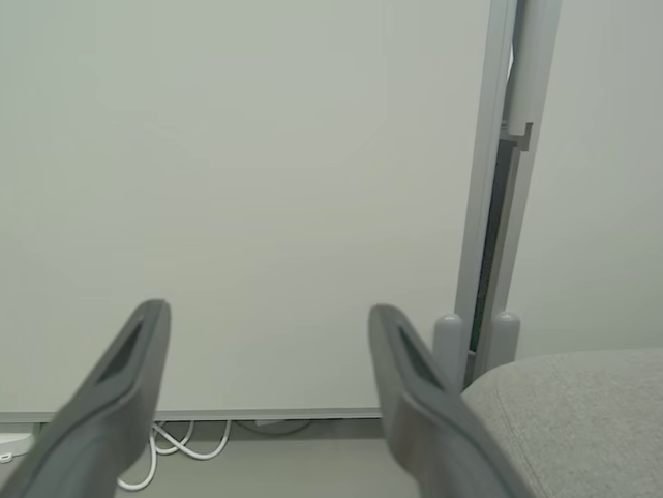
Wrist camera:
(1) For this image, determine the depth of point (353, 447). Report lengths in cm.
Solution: 81 cm
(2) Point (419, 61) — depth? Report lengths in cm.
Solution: 62 cm
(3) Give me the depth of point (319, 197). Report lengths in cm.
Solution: 66 cm
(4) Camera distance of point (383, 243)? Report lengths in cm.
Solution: 69 cm
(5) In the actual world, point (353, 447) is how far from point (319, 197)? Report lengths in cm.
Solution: 42 cm
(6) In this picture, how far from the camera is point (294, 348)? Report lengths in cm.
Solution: 74 cm
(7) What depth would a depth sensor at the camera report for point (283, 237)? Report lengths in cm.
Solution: 68 cm
